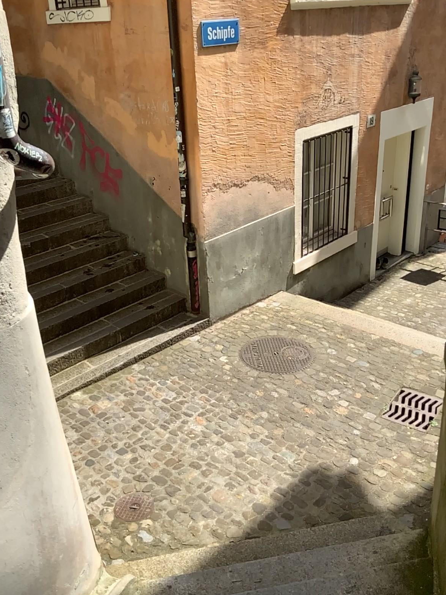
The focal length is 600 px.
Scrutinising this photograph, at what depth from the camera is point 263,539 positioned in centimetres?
357

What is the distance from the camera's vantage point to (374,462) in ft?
14.6

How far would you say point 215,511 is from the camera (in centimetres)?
393

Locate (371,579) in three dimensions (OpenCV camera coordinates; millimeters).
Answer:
(702, 1330, 2921)

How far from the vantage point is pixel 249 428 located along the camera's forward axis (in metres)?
4.92

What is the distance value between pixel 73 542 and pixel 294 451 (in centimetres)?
229

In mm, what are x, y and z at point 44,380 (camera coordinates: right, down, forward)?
(-659, 307, 2233)

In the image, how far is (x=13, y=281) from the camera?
78.6 inches

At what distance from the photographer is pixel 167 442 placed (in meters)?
4.70

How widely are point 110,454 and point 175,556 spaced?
4.04 feet

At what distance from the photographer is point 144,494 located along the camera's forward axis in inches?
161

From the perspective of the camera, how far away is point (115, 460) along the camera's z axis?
446 cm

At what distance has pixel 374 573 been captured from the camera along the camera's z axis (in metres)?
2.98

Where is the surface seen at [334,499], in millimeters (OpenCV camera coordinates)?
(723, 1309, 3980)
